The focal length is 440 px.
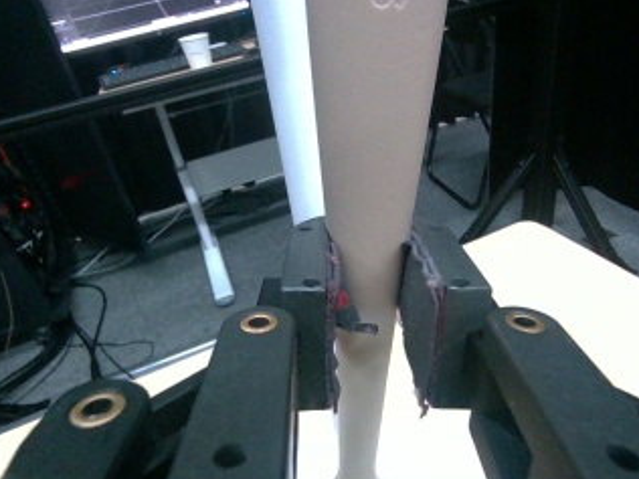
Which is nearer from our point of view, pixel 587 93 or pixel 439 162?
pixel 587 93

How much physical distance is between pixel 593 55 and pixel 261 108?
43.31 inches

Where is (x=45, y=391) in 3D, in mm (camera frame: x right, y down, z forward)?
(-800, 443, 1283)

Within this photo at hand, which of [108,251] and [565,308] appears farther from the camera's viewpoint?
[108,251]

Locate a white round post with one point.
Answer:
(288, 110)

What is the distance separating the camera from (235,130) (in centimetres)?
167.1

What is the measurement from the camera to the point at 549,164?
56.58 inches

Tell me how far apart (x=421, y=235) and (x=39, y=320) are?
63.18 inches

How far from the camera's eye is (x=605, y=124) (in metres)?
1.328

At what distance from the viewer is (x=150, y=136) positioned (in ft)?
5.834

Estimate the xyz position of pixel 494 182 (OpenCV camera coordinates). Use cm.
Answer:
(63.0, -20.4, 157.0)

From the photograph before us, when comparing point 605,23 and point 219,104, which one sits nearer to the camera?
point 605,23

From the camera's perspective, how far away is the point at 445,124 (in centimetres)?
254.7

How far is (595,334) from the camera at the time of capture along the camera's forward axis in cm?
44.7

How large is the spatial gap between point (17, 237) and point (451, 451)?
1583 mm

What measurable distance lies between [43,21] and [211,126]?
0.585 m

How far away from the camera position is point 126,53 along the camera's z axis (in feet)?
4.506

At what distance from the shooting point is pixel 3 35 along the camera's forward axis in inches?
51.42
